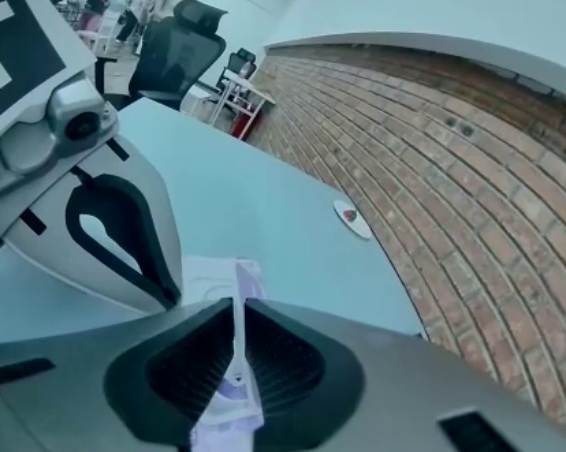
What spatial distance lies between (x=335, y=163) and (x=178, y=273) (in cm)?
96.6

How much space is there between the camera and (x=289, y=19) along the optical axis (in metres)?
2.220

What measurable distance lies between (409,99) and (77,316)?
1045 millimetres

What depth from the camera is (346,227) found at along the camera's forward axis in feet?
1.934

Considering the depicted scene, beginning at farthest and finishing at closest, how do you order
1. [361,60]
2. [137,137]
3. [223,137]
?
[361,60] > [223,137] > [137,137]

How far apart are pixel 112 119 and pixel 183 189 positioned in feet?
0.735

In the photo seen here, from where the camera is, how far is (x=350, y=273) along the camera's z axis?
1.421ft

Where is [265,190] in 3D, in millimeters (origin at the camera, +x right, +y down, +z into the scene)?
(-37, -79, 454)

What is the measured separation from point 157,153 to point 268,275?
28.6cm

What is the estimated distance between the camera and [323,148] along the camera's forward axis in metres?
1.079

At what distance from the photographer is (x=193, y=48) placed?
78.5cm

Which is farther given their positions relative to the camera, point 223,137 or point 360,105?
point 360,105

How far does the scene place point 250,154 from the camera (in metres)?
0.544

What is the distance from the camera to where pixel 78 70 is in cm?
5.3

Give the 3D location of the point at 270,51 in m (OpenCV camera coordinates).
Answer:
(-0.114, -3.386, 3.214)

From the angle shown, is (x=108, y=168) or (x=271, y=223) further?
(x=271, y=223)

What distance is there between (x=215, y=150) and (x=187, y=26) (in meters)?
0.993

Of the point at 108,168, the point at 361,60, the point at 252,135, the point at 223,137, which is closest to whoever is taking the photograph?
the point at 108,168

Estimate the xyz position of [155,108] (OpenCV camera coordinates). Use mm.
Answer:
(-322, -304, 413)

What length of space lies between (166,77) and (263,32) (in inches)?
140.25

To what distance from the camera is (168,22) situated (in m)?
0.720

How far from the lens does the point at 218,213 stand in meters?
0.311

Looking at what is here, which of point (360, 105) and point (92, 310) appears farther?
point (360, 105)
